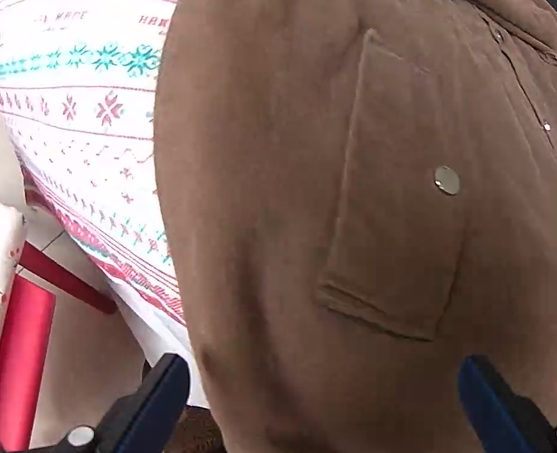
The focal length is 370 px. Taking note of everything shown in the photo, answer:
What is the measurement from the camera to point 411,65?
0.583 ft

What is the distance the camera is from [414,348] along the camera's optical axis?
131mm

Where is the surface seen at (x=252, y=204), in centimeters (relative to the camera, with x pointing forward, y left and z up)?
(13.3, 0.9, 0.8)

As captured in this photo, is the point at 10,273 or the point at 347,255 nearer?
the point at 347,255

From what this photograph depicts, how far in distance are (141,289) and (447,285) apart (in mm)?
139

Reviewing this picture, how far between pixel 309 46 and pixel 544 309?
0.552 feet

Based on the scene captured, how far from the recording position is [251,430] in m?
0.12

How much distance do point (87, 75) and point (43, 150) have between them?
4.6 cm

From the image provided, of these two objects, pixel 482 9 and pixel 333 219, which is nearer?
pixel 333 219

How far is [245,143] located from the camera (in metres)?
0.14

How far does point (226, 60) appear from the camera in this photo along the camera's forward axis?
0.14 metres

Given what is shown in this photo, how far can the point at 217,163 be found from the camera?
0.13 m

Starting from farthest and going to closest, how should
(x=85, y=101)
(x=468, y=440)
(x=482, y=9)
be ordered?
(x=482, y=9) > (x=85, y=101) > (x=468, y=440)

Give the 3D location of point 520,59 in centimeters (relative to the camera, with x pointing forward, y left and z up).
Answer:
(26.9, -21.9, 16.4)

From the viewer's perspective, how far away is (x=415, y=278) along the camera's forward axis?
13.8 cm

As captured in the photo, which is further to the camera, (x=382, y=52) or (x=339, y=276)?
(x=382, y=52)

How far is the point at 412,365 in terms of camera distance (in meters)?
0.13

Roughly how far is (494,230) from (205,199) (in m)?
0.13

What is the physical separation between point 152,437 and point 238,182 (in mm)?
88

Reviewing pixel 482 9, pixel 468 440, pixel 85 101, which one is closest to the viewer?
pixel 468 440

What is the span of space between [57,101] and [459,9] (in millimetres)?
307

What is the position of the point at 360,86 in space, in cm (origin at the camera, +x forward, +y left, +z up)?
(15.6, -3.5, 6.3)

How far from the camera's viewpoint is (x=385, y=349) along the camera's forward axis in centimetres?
12.9
